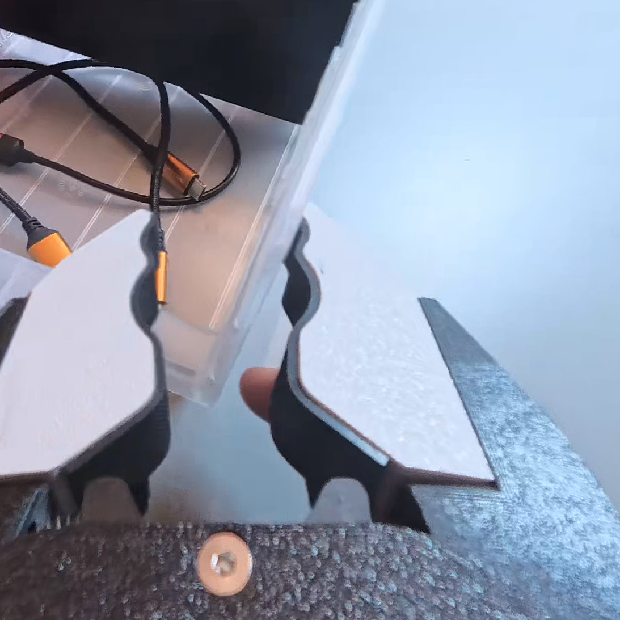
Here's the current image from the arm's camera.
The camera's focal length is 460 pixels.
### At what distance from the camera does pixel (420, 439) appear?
Somewhere near 7.4 cm.

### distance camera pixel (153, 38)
I'd estimate 18.3 cm.

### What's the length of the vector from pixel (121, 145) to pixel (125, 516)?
It's about 20.0 cm.

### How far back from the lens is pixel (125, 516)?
Maybe 5.8 cm.

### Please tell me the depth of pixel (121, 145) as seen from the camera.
It's 20.8 cm away.

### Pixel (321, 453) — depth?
Depth: 7.6 cm.

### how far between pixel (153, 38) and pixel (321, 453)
approx 19.5 cm

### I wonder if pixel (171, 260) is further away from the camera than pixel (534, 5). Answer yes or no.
no

